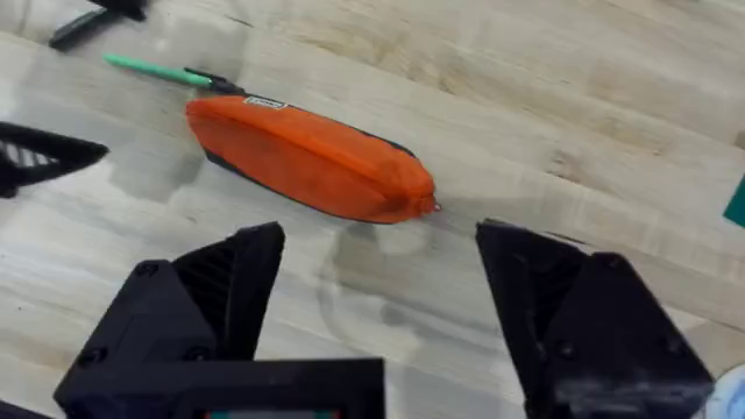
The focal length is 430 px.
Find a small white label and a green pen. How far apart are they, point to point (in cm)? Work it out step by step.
Small white label: at (254, 100), depth ≈ 38.9 cm
Green pen: at (187, 76), depth ≈ 43.3 cm
Gap across the image ≈ 8.8 cm
Depth gap = 43.3 − 38.9 = 4.4 cm
Distance = √(gap across the image² + depth gap²) = √(8.8² + 4.4²) = 9.8 cm
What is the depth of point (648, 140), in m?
0.45
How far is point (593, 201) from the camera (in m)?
0.44
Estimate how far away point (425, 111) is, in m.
0.44
